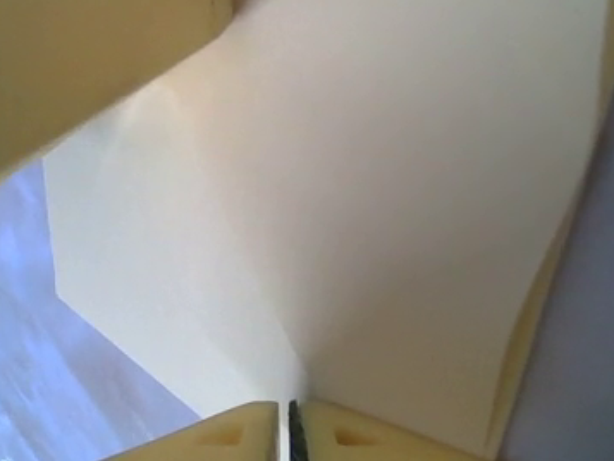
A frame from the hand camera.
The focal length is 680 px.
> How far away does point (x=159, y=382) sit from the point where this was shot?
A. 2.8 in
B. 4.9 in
B
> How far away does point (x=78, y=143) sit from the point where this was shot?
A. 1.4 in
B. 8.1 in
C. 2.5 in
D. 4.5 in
D
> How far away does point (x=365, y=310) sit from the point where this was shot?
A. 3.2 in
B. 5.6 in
A
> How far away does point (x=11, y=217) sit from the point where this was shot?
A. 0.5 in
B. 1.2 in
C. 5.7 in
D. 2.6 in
C
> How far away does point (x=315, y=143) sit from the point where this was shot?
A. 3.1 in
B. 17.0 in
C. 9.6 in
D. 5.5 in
A
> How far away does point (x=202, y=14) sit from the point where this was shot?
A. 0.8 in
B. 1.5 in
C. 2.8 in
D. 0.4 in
C
